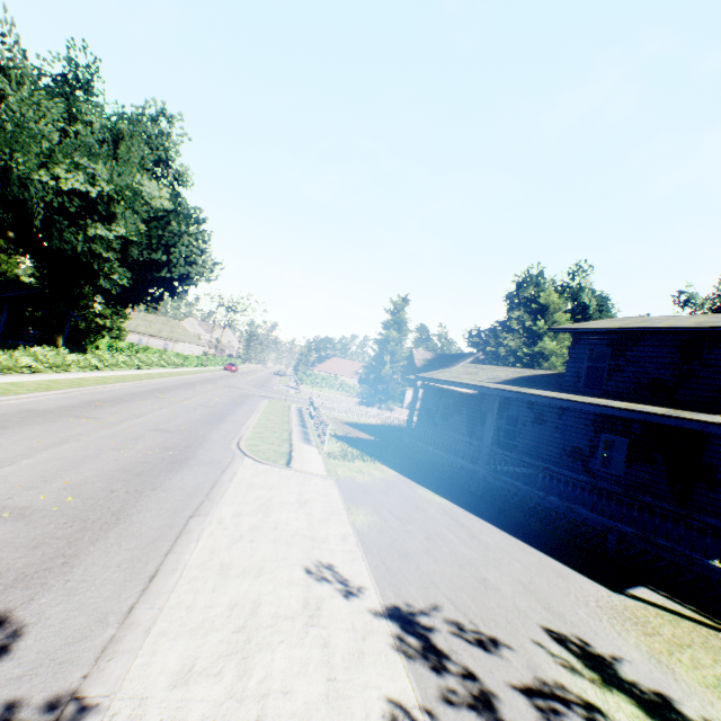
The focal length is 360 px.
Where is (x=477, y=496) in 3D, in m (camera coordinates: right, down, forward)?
(4.65, 5.41, 14.38)

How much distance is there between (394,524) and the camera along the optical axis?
31.6 feet

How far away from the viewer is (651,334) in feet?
49.1

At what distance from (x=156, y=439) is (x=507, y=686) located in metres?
12.1

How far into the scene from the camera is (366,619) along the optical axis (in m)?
5.54

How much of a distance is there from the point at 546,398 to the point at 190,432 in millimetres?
13954

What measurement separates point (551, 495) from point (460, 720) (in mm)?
9808

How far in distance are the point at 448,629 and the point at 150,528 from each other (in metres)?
5.57

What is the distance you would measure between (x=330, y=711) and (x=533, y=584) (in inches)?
231

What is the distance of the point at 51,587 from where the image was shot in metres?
4.80

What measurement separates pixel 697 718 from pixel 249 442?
13.6m

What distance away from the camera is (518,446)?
19016 millimetres

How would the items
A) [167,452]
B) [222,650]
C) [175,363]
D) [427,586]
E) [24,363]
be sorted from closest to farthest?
[222,650] → [427,586] → [167,452] → [24,363] → [175,363]

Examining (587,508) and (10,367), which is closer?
(587,508)

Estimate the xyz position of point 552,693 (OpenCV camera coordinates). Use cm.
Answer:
(259, 449, 486)

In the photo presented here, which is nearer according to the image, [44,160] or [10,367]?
[10,367]

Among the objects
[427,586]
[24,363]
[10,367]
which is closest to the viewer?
[427,586]

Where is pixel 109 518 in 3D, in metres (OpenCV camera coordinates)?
(-4.76, 3.00, 6.84)

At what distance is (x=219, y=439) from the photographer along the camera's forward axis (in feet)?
47.9

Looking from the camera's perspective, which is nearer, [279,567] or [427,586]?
[279,567]

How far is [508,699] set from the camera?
4609 mm

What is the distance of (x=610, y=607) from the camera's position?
7570 mm

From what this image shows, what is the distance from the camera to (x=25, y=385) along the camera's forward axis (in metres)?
16.4
